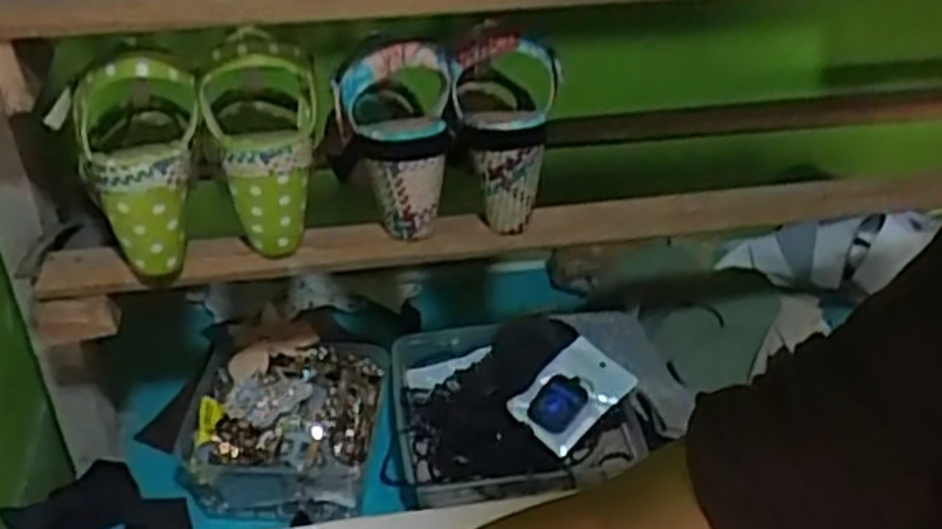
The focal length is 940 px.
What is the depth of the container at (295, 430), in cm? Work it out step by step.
Edge pixels: (180, 430), (373, 430)
Physical size ≈ 17.2 cm
Size in pixels = 373 - 180 = 193 px
Depth = focal length × physical size / size in pixels = 940 × 17.2 / 193 = 83.8 cm
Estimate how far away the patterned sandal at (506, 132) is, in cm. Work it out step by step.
Edge pixels: (506, 31), (513, 234)
Physical size ≈ 14.6 cm
Size in pixels = √((513 - 506)² + (234 - 31)²) = 203 px
Depth = focal length × physical size / size in pixels = 940 × 14.6 / 203 = 67.6 cm
